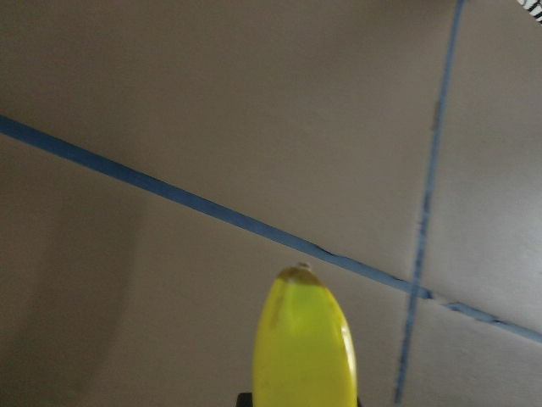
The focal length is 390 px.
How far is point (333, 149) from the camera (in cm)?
36.0
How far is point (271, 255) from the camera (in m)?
0.32
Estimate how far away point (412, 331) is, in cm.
40.0
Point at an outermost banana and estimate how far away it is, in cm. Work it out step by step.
Position in the image: (303, 362)
Edge pixels: (257, 335), (350, 335)
Size in the image = 350 − 257 = 93 px
True size ≈ 3.8 cm
Distance from the camera = focal length × true size / size in the image = 390 × 3.8 / 93 = 15.9 cm
